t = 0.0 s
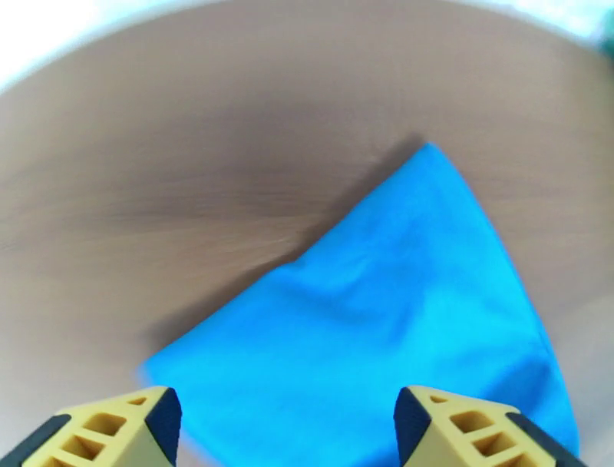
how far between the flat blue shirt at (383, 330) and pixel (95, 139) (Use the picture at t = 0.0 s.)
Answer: 225 mm
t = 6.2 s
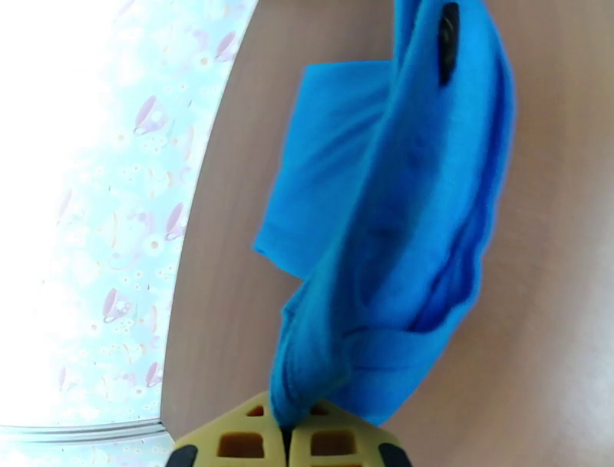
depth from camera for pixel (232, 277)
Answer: 407 mm
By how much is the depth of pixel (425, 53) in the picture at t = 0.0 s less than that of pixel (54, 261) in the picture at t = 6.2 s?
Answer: 216 mm
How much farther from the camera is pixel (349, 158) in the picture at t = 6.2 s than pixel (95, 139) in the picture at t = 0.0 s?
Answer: 105 mm
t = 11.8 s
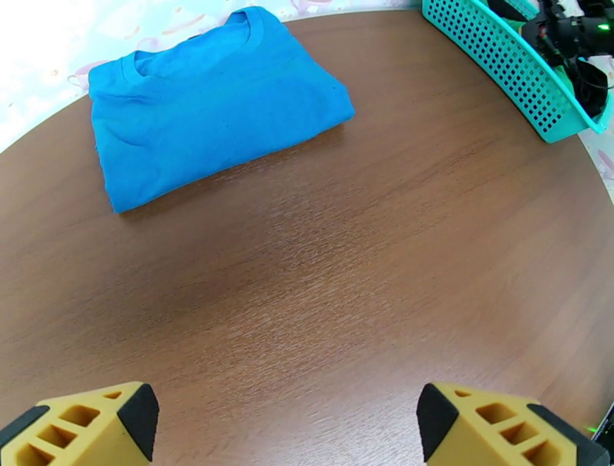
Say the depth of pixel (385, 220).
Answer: 268 mm
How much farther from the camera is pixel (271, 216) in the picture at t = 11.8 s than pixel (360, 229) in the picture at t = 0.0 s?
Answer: 91 mm
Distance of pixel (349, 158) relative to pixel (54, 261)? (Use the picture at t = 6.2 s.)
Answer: 451 mm
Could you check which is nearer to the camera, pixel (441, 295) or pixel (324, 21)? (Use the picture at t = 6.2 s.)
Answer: pixel (441, 295)
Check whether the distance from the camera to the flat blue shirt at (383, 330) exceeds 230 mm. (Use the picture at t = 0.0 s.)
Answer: no
